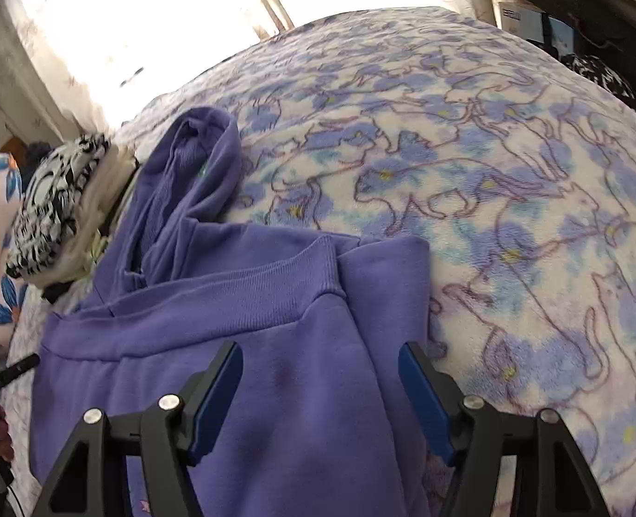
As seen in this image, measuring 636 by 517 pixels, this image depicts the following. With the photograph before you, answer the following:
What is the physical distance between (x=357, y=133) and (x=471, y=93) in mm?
165

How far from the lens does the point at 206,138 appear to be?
0.372 metres

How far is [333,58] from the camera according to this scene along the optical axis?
45.1 centimetres

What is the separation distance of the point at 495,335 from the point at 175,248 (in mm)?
284

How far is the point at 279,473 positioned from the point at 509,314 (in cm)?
16.3

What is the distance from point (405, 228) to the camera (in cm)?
21.4

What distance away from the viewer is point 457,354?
0.151 meters

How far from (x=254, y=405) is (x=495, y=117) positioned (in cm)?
34.8

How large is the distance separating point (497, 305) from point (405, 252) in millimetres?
72

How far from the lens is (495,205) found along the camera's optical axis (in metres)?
0.193

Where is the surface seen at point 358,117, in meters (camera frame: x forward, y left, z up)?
(0.310, -0.048, 0.170)

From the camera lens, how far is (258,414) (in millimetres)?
134

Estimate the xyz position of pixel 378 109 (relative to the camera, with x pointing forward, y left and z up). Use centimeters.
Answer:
(30.9, -7.4, 18.4)

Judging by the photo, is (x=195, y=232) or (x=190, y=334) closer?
(x=190, y=334)

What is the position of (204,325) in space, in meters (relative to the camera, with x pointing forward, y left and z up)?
(0.182, 0.079, -0.046)

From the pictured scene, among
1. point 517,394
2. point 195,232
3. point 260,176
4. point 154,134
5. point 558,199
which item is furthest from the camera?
point 154,134

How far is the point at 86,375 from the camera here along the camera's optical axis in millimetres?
196

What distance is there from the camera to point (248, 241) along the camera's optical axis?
0.244m

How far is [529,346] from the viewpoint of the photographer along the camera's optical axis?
13.2cm

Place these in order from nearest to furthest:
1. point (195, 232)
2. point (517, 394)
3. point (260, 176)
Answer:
point (517, 394), point (195, 232), point (260, 176)

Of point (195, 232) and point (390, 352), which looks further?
point (195, 232)

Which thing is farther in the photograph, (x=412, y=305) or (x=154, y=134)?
(x=154, y=134)

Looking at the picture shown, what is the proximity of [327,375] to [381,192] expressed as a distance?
0.548ft
